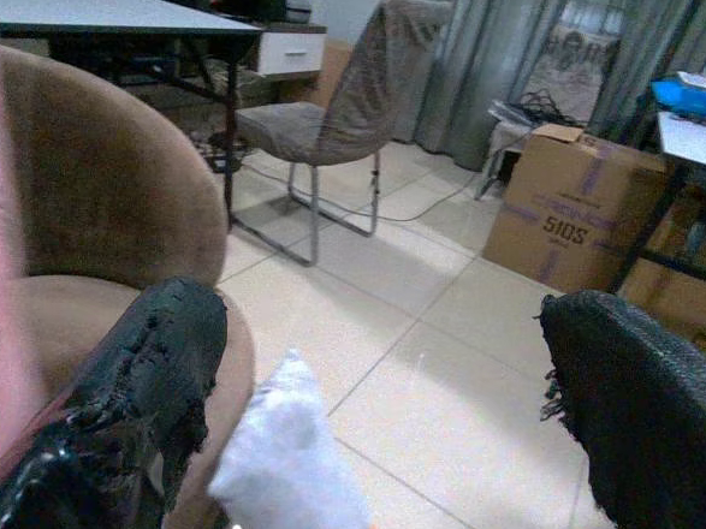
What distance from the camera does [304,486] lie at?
68.1 cm

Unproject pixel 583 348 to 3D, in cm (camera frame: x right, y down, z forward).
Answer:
(4.0, 1.4, 8.6)

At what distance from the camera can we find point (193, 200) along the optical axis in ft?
2.53

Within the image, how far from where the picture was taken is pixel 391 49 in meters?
1.30

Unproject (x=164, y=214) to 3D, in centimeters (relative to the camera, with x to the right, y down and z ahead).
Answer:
(-29.1, -7.7, 75.5)

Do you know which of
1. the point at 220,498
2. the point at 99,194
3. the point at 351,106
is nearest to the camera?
the point at 220,498

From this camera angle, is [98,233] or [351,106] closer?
[98,233]

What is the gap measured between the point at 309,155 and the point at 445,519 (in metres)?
1.02

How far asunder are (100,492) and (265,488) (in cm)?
62.5

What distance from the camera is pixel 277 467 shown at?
2.131 feet

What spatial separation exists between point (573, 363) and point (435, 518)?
1.01 meters

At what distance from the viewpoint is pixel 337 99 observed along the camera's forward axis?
1390mm

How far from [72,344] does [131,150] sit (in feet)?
0.96

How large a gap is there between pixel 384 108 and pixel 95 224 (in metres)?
0.97

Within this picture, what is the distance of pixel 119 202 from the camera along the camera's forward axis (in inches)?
29.74

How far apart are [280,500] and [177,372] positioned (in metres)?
0.65

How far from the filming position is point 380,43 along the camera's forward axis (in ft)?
4.19

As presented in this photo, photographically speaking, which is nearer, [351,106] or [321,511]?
[321,511]

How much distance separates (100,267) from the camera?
798 millimetres

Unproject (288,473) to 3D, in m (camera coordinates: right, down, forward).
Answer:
(-0.087, 0.279, 0.660)

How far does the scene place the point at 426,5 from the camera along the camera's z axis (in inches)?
51.22

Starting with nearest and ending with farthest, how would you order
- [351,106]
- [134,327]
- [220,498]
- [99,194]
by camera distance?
1. [134,327]
2. [220,498]
3. [99,194]
4. [351,106]

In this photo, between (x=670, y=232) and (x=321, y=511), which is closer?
(x=321, y=511)
